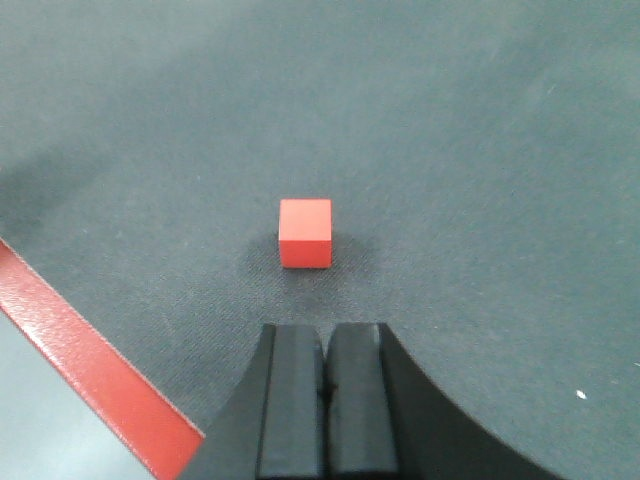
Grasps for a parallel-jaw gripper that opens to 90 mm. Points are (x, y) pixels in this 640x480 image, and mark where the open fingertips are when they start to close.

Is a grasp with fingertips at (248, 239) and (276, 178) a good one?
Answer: No

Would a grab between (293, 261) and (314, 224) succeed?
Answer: No

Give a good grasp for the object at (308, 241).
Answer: [[266, 243], [345, 243]]

